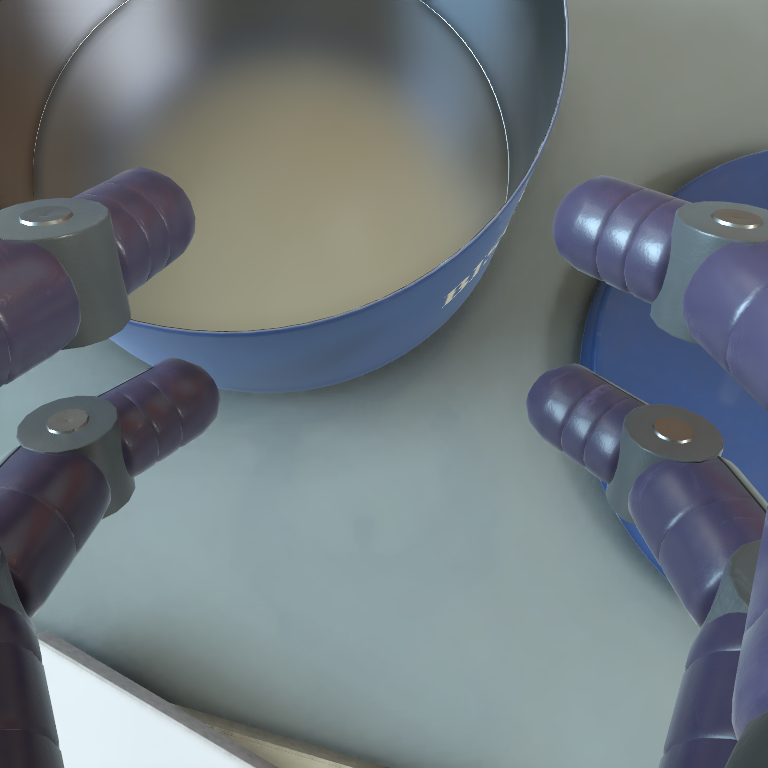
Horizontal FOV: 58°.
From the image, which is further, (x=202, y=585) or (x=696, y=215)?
(x=202, y=585)

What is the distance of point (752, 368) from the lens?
0.10m

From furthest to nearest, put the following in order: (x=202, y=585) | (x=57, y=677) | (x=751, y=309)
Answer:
(x=202, y=585) > (x=57, y=677) > (x=751, y=309)

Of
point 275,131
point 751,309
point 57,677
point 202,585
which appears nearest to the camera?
point 751,309

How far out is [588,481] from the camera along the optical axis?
0.26m

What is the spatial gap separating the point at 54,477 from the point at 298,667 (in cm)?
15.1

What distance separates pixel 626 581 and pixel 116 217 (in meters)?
0.22

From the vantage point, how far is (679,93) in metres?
0.30

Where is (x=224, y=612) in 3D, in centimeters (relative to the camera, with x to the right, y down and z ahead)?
(-5.8, 8.3, 25.1)

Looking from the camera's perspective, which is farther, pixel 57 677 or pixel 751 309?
pixel 57 677

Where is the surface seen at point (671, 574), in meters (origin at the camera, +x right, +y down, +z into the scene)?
(0.051, 0.034, 0.123)

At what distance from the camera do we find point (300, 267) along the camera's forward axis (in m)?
0.27

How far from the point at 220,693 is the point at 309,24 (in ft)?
0.88

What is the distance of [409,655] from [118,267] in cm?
18.5

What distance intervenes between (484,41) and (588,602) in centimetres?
22.4

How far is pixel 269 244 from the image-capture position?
275mm

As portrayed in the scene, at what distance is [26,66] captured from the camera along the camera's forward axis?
266 millimetres

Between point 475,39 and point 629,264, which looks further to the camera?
point 475,39

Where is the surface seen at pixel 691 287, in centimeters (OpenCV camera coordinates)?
(5.0, -1.6, 11.1)

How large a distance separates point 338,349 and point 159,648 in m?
0.13

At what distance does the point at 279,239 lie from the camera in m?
0.28

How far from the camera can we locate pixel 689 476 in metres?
0.13

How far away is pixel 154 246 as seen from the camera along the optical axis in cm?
12.6
